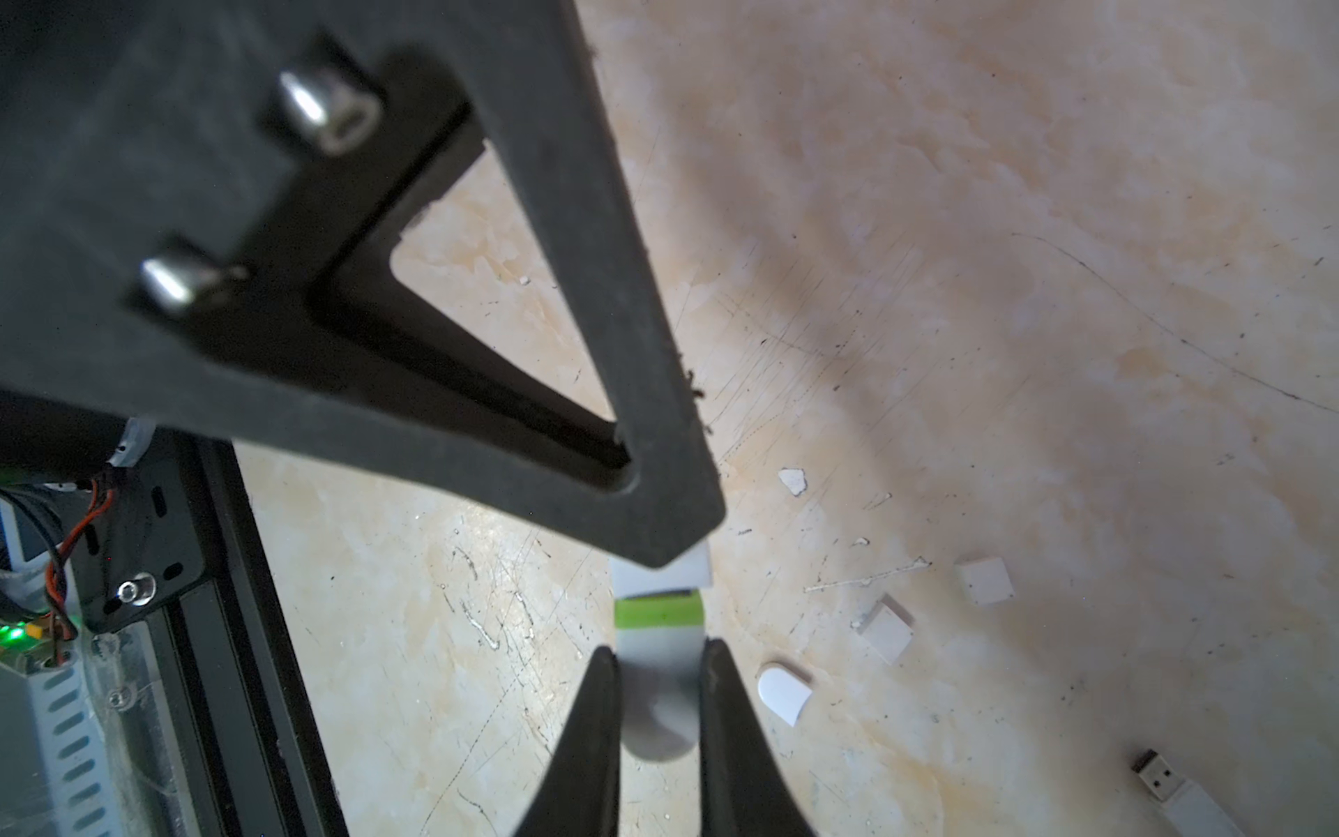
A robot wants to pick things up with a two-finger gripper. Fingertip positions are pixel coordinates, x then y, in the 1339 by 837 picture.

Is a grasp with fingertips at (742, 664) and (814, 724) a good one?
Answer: Yes

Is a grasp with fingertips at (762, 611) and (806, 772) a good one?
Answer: No

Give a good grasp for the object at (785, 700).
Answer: [[739, 706], [828, 669]]

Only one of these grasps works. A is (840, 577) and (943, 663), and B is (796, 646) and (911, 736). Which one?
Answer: A

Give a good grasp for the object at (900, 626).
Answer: [[847, 596], [919, 665]]

